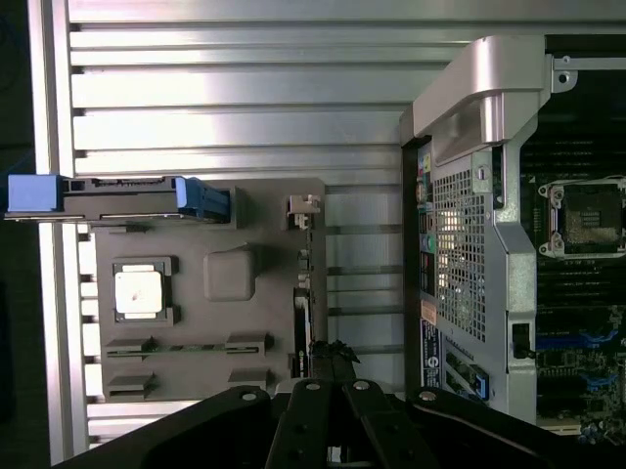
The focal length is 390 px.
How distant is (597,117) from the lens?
346mm

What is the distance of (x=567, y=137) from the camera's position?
0.359 m

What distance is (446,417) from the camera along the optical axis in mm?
95

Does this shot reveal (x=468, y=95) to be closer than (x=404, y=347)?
Yes

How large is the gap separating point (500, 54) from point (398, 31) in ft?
0.633

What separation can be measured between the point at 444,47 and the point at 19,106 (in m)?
1.443

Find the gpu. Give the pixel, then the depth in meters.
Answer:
(301,317), 0.296 meters

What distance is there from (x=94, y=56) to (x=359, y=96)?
258mm

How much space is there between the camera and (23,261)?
1.287 metres

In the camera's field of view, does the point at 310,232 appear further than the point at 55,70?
No

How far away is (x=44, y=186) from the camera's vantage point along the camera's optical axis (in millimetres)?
209

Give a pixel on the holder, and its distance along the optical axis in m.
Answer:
(265, 209), 0.368 m

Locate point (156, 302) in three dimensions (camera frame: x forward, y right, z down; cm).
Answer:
(35.0, -14.2, 5.8)

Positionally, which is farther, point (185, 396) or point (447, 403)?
point (185, 396)

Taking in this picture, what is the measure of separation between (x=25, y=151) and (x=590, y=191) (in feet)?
5.054

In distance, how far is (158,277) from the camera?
35.0 cm

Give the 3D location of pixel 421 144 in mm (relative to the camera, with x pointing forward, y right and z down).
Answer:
(338, 96, -84)

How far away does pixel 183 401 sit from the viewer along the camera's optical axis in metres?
0.374

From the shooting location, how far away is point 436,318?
12.72 inches
